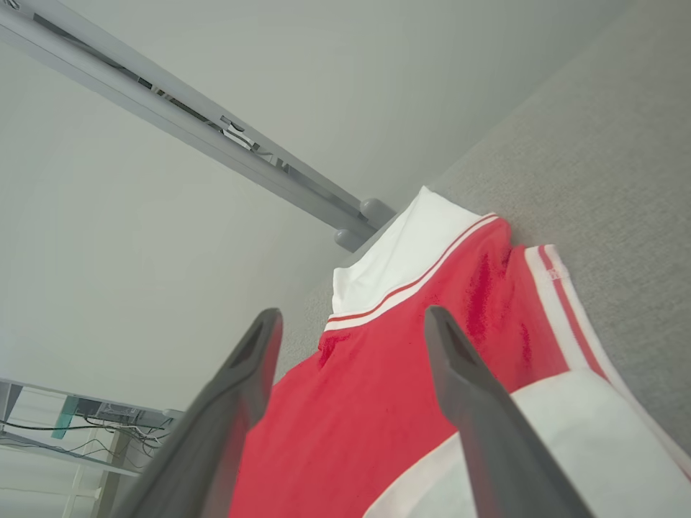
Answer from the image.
- pixel (431, 427) distance from lens: 20 centimetres
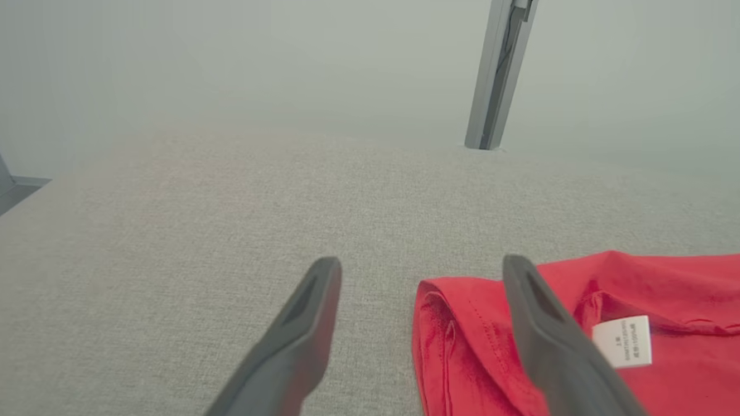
- pixel (205, 7) distance from lens: 68 centimetres
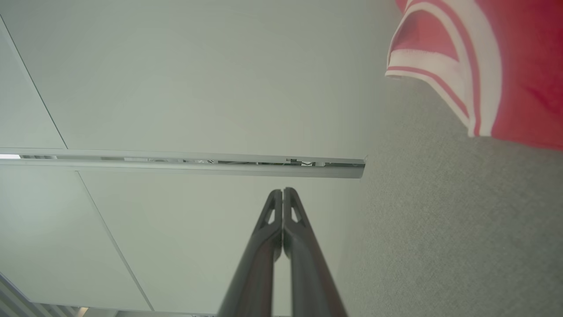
- pixel (359, 240) distance from lens: 39 centimetres
